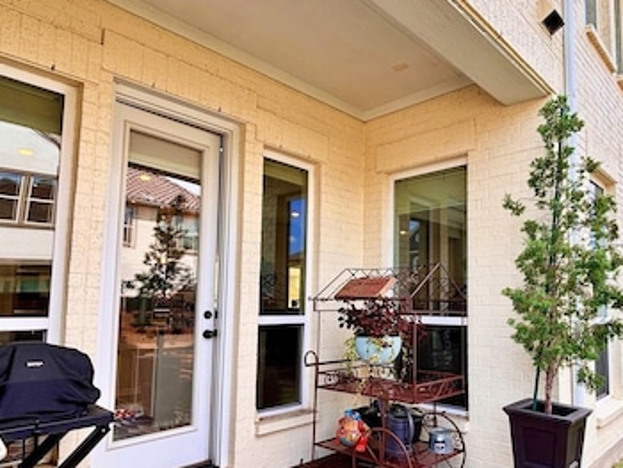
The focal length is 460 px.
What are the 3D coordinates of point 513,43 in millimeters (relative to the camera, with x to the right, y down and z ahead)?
(1325, -1219, 2906)

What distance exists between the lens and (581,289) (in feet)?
9.08

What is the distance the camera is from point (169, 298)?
3472 mm

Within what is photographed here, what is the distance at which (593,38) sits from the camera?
3.97m

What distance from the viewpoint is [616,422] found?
3.77 meters

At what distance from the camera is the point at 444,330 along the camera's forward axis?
12.4 ft

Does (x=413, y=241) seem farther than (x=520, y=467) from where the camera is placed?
Yes

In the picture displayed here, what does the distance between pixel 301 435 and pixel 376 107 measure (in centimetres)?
306

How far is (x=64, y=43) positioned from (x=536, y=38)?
3014 millimetres

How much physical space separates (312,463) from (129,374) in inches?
65.0

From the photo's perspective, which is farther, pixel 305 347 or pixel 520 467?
pixel 305 347

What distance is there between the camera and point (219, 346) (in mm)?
3551

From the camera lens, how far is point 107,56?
3.14 m

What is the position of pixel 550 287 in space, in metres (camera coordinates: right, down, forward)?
(1.57, 0.35, 2.76)

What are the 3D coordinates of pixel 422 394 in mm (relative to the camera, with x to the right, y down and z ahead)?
(779, 1106, 2995)

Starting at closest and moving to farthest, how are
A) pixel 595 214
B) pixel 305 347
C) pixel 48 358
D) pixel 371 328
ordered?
1. pixel 48 358
2. pixel 595 214
3. pixel 371 328
4. pixel 305 347

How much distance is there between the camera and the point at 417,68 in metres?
3.78

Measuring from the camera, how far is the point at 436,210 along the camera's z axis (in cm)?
411

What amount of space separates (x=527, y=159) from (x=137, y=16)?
2.84 meters

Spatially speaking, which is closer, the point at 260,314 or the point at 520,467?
the point at 520,467

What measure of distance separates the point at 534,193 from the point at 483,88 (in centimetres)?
86

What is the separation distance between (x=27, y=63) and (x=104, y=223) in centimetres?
92

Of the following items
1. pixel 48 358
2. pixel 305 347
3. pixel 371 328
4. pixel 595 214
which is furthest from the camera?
pixel 305 347
